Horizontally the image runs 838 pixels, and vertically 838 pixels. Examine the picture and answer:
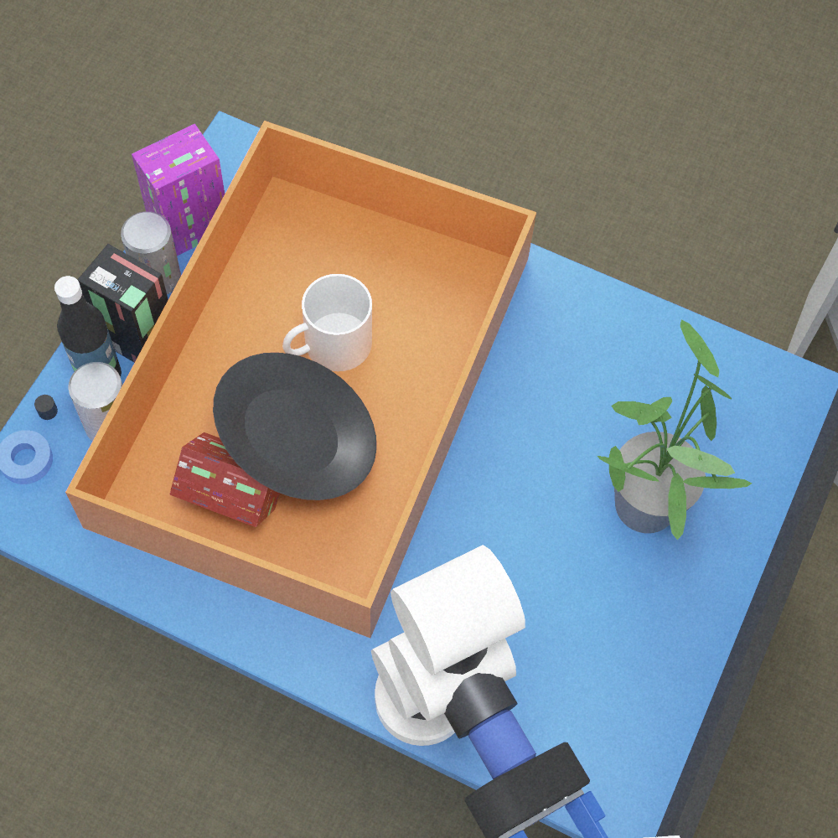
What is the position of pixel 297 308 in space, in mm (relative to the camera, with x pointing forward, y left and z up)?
(2040, 169, 153)

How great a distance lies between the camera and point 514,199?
2.89 metres

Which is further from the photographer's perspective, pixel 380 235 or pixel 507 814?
pixel 380 235

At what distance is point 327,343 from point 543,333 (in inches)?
12.32

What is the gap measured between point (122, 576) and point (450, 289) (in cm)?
60.1

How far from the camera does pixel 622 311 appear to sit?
2.06m

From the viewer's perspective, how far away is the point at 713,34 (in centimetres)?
308.0

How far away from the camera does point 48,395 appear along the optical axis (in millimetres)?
1947

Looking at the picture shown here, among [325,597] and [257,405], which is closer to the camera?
[325,597]

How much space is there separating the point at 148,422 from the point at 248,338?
0.18 metres

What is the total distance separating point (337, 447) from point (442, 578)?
585mm

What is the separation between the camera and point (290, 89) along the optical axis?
298.8cm

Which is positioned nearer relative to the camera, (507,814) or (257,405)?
(507,814)

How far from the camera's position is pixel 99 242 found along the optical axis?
9.248 feet

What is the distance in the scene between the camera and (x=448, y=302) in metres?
2.05

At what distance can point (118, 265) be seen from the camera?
1.87 meters

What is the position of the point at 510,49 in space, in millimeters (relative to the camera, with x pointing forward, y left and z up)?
(3048, -191, 767)
